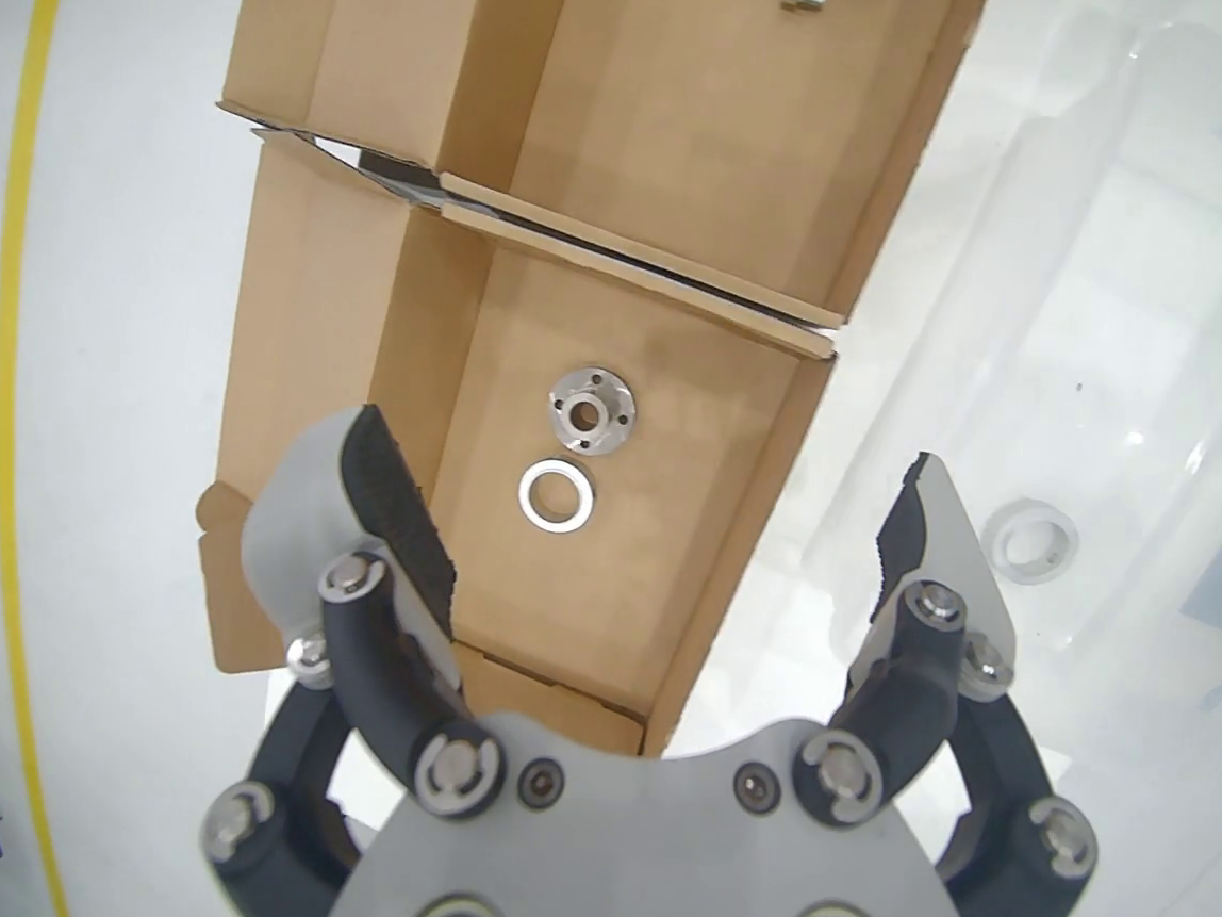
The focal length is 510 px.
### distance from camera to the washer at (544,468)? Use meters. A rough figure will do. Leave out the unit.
0.33

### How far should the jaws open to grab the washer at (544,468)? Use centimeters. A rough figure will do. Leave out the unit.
5

